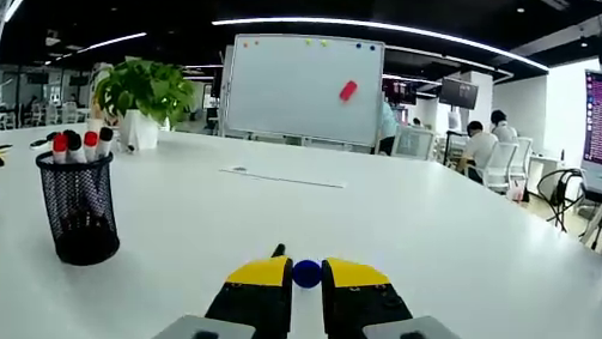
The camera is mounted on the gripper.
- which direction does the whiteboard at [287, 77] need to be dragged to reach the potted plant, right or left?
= left
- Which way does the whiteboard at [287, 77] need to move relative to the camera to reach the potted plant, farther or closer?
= closer
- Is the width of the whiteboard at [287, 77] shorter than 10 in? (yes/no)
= No
